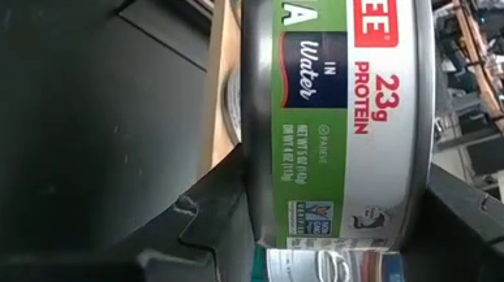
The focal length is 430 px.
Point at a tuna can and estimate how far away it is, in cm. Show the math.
Location: (337, 38)
Opposite edges: (241, 85), (433, 85)
Size in pixels = 433 - 241 = 192 px
Real size ~ 3.3 cm
Distance from the camera = focal length * real size / size in pixels = 430 * 3.3 / 192 = 7.4 cm
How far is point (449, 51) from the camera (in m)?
3.661
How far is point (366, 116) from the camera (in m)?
0.073
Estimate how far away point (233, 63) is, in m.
0.274
